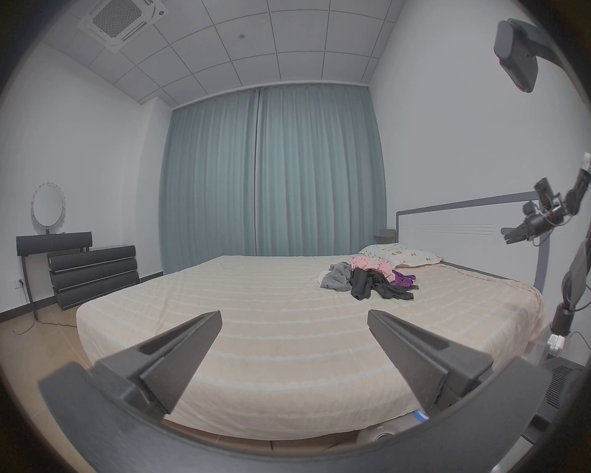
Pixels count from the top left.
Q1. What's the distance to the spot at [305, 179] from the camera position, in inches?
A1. Approx. 75.4 inches

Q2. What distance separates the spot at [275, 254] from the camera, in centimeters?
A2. Approx. 197.4 centimeters

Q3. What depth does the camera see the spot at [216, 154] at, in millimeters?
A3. Approx. 1944 millimeters

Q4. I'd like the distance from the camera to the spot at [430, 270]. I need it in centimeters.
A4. Approx. 84.4 centimeters

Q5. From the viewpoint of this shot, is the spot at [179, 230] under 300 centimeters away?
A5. Yes

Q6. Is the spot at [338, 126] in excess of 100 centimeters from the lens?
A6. Yes

